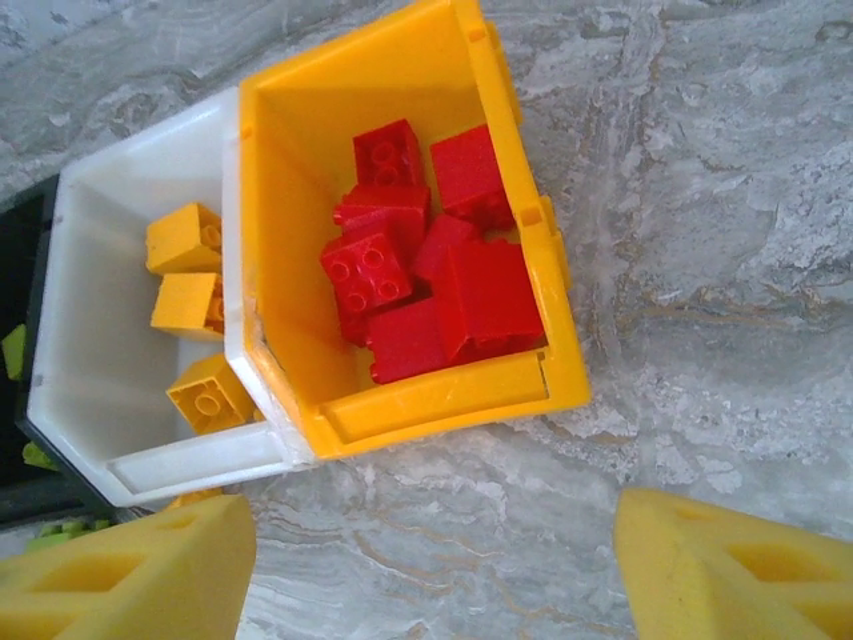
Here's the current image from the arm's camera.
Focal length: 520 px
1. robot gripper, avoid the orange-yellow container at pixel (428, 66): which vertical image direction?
down
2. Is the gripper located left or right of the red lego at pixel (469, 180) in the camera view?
left
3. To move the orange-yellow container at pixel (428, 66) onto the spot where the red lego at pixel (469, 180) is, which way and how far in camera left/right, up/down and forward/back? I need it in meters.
0.019 m to the right / 0.057 m down / 0.007 m back
